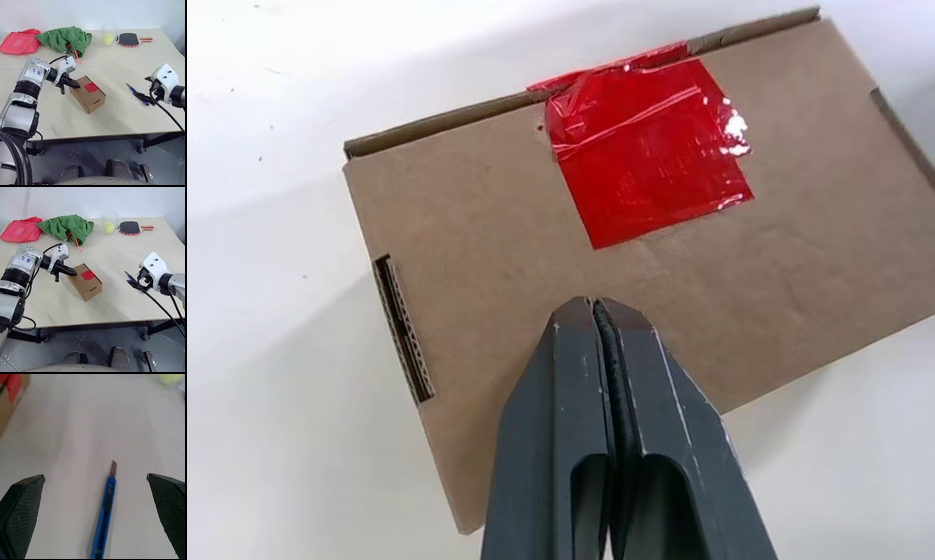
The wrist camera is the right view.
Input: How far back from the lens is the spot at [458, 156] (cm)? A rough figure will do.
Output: 11 cm or so.
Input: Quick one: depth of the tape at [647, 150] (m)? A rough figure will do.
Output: It's about 0.12 m away.
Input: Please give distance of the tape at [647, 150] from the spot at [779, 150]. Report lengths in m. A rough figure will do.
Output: The distance is about 0.03 m.
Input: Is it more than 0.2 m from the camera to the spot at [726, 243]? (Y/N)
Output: N
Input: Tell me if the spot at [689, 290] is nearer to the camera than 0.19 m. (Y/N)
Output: Y
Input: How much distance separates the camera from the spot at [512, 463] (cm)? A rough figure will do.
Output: I'd estimate 6 cm.
